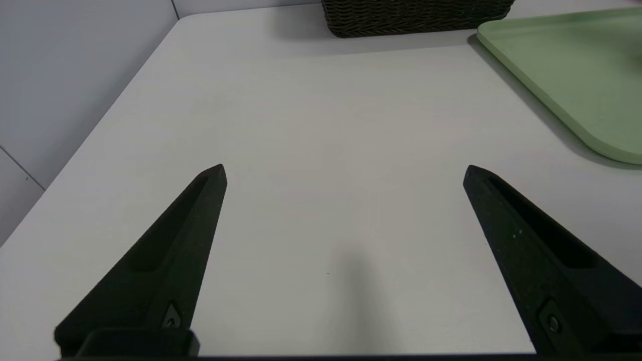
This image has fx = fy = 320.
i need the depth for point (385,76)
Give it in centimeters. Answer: Roughly 35.6 cm
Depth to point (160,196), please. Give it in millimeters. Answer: Roughly 253 mm
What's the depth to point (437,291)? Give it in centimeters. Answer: Roughly 18.2 cm
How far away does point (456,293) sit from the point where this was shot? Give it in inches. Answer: Roughly 7.1 in
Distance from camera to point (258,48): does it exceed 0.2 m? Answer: Yes
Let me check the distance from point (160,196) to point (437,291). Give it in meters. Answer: Roughly 0.210 m
